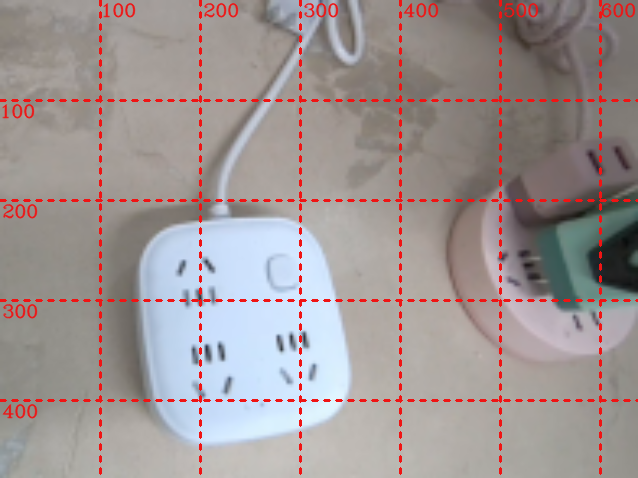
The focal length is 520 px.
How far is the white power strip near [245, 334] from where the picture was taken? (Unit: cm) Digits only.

24.0

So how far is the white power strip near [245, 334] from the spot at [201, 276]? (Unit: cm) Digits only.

3.3

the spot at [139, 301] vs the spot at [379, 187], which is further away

spot at [379, 187]

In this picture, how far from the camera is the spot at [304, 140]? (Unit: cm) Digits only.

32.9

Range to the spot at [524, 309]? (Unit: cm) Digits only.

31.2

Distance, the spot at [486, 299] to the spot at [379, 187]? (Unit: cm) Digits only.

8.5

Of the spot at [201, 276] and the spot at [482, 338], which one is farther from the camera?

spot at [482, 338]

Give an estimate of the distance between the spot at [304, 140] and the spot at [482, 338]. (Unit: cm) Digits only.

15.1

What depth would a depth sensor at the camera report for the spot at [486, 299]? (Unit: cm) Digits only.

31.7

